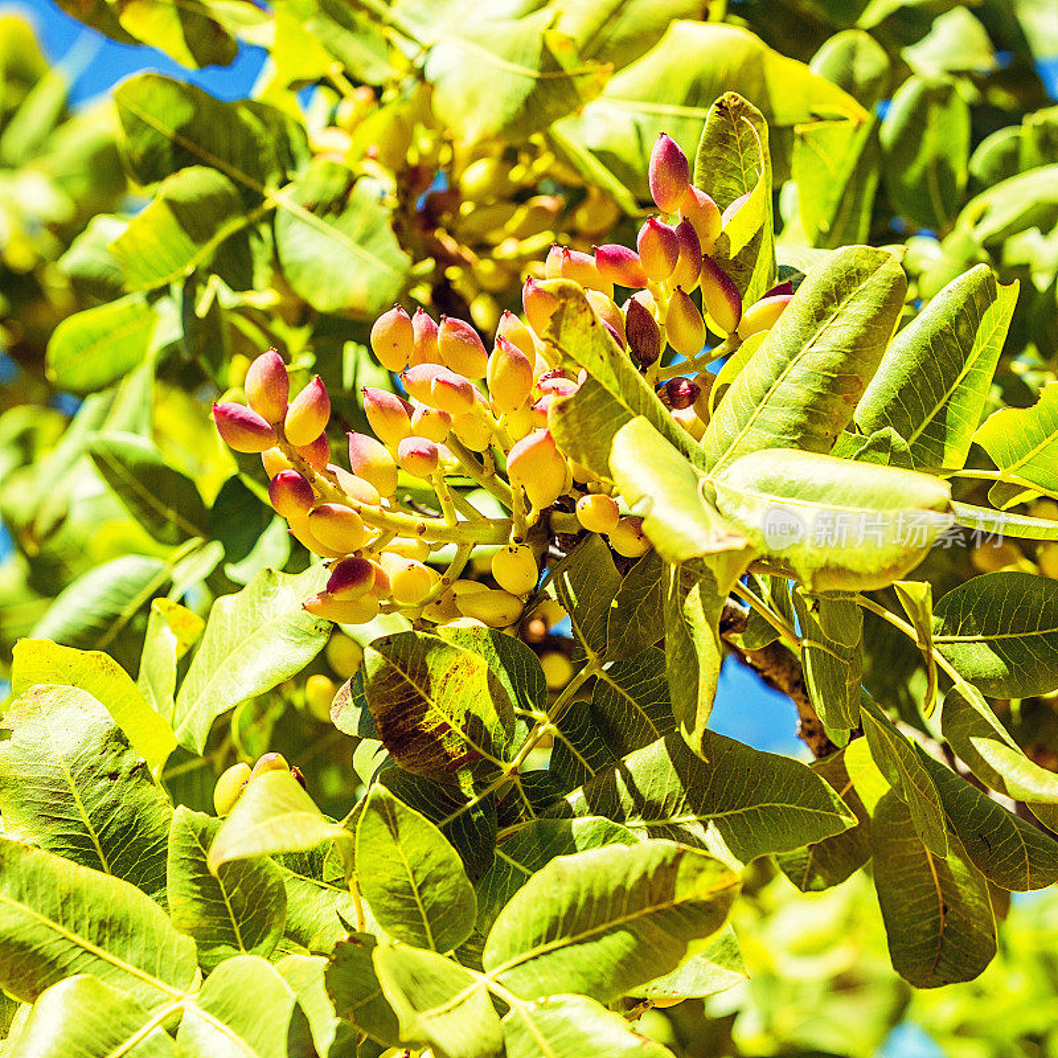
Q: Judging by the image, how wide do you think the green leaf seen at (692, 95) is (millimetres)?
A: 47
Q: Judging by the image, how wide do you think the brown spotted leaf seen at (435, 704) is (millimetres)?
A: 45
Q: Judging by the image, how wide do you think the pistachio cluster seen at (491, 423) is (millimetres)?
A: 90
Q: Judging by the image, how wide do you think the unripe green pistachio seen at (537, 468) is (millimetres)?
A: 15
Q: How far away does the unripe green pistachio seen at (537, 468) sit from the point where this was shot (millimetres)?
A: 434
